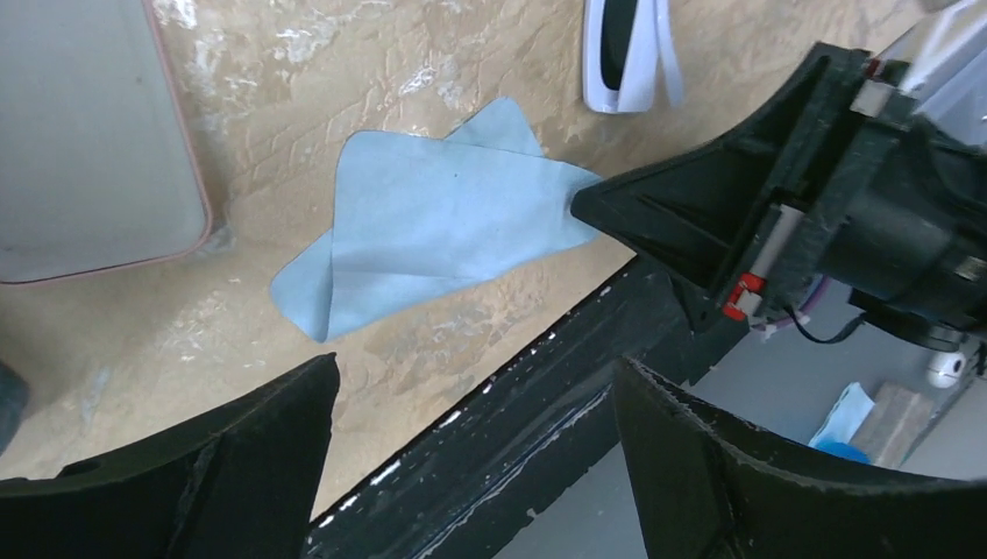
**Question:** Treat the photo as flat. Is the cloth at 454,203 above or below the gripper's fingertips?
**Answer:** above

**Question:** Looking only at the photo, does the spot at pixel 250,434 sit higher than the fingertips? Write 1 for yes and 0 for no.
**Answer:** 0

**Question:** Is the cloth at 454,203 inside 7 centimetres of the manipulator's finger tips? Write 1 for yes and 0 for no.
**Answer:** 0

